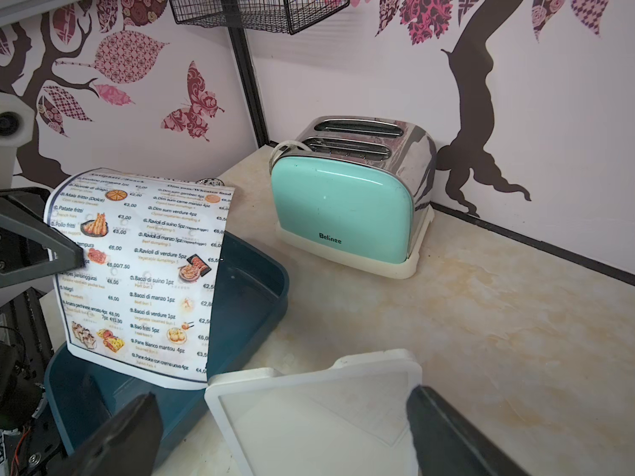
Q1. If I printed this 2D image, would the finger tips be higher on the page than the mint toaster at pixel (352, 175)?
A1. No.

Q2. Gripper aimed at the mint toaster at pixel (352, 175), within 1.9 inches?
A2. No

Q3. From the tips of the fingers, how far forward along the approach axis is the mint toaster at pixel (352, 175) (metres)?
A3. 0.349 metres.

